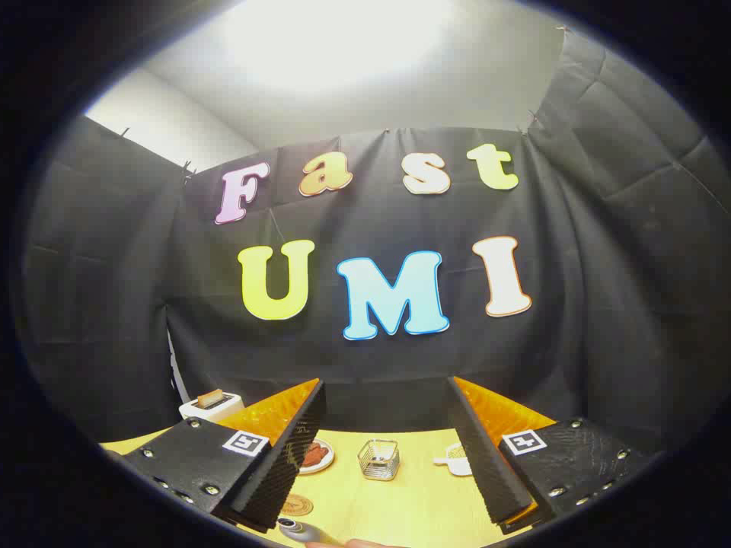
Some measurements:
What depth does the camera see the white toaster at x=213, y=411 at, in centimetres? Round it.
47 cm.

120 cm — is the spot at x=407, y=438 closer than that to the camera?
Yes.

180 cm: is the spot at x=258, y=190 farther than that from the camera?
No.

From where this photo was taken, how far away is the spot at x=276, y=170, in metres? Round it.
0.97 m.

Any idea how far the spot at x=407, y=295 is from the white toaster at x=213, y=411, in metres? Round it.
0.70 m.

